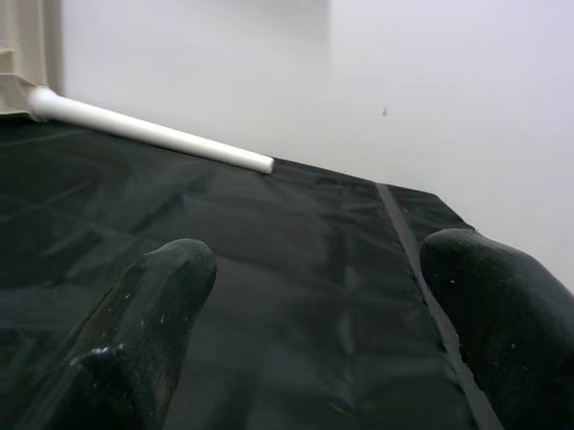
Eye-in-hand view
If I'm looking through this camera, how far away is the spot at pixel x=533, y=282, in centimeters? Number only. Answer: 6.6
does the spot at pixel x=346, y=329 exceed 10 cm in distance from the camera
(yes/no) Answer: Yes.
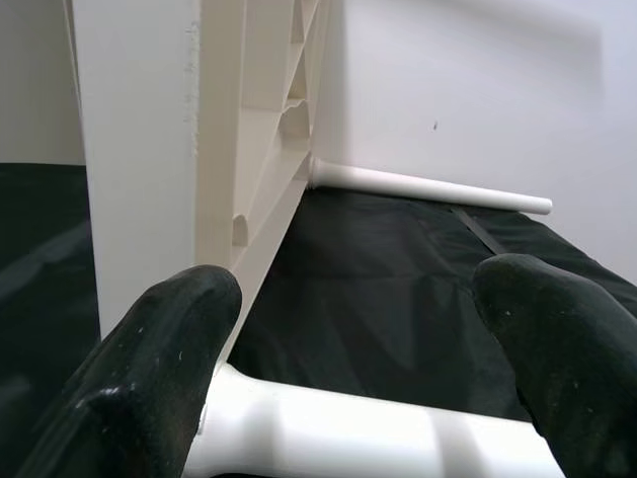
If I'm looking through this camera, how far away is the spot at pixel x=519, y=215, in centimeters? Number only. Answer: 61.3
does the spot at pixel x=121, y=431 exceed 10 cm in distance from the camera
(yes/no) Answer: No.
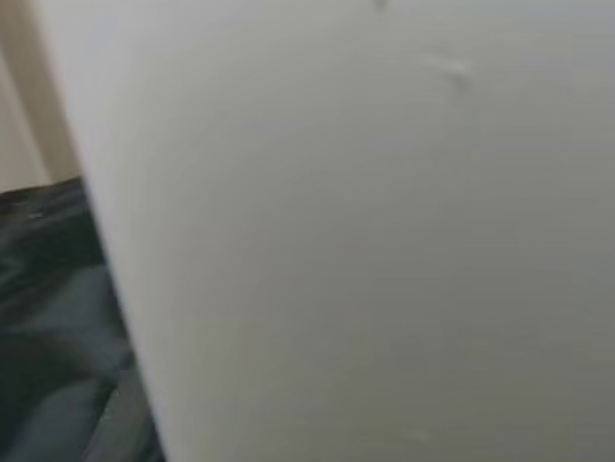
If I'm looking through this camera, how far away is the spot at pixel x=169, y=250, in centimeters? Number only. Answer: 6.3
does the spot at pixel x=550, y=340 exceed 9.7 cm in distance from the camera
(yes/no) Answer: No.
